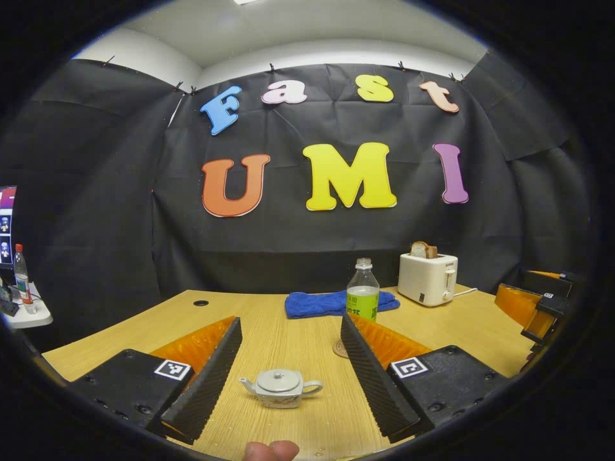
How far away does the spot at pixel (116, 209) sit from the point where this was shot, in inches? 22.5 in
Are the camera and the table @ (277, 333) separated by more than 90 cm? no
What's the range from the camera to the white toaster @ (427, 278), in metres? 0.496 m
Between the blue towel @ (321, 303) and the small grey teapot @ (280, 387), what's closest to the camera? the small grey teapot
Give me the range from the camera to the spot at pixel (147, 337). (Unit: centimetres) 29.9 cm
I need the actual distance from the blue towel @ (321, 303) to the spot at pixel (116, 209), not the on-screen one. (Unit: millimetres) 913 mm
